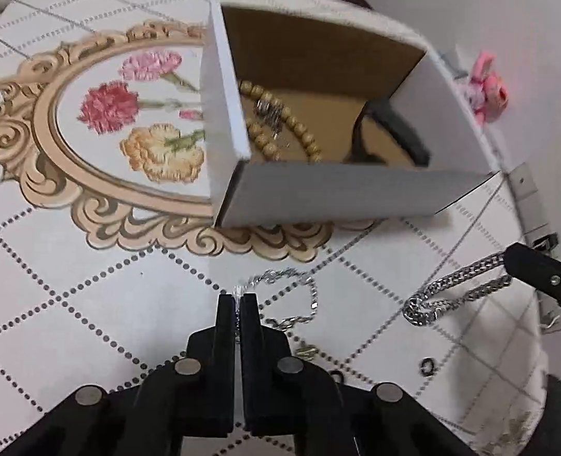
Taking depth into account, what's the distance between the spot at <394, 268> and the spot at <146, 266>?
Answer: around 161 mm
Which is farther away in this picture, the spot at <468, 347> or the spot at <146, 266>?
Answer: the spot at <468, 347>
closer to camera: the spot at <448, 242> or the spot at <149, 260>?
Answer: the spot at <149, 260>
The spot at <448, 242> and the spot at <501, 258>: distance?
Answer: around 82 mm
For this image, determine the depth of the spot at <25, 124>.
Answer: around 159 mm
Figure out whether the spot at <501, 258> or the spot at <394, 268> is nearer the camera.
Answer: the spot at <501, 258>
